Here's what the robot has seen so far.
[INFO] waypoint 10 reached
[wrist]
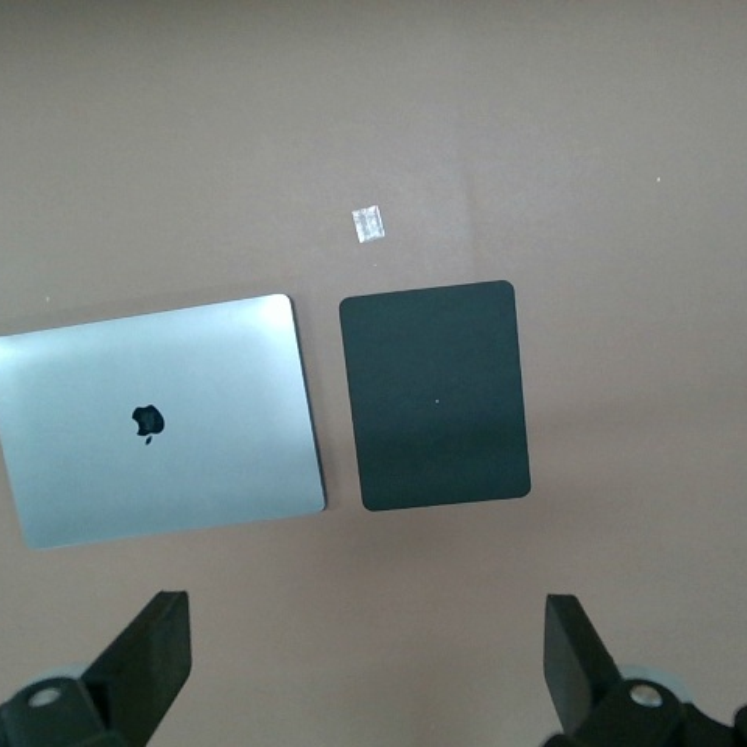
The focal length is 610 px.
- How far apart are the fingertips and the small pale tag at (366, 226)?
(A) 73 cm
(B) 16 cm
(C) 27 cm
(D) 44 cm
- D
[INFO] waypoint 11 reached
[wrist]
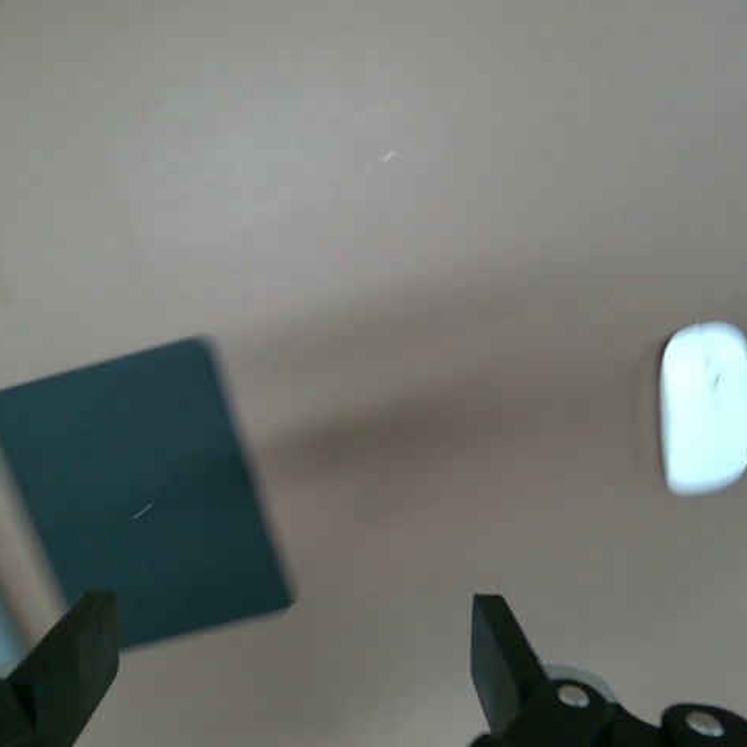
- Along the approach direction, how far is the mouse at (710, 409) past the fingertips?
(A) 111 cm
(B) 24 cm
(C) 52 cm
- B
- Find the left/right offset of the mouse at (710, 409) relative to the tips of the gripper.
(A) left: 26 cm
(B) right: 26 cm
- B
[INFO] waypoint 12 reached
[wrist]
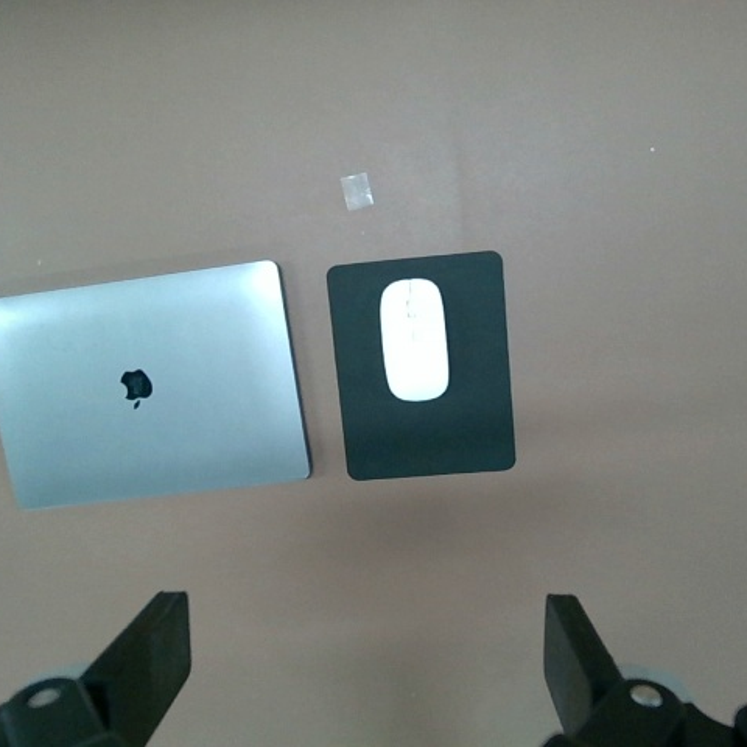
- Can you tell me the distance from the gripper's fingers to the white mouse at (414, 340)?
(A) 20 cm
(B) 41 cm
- B
